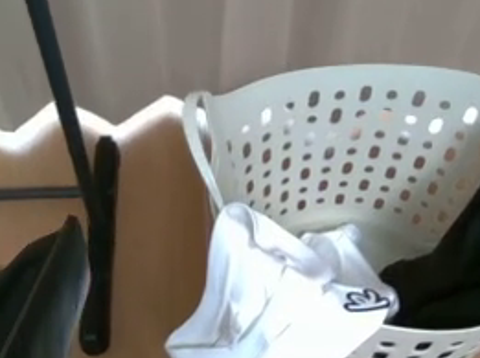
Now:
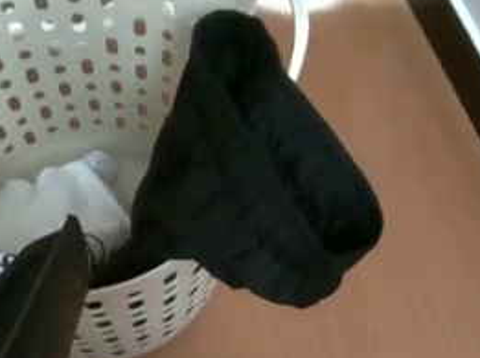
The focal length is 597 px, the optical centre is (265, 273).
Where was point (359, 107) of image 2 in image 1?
out of view
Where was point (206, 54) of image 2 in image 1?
out of view
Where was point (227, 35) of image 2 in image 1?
out of view
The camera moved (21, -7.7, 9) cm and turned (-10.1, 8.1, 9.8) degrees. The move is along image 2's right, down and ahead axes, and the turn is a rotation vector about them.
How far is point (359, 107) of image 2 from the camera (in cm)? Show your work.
Same point in image 1: out of view, so can't triangulate
Depth by eye ≈ 97.6 cm
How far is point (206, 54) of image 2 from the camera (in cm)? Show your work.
Same point in image 1: out of view, so can't triangulate
Depth by eye ≈ 50.5 cm
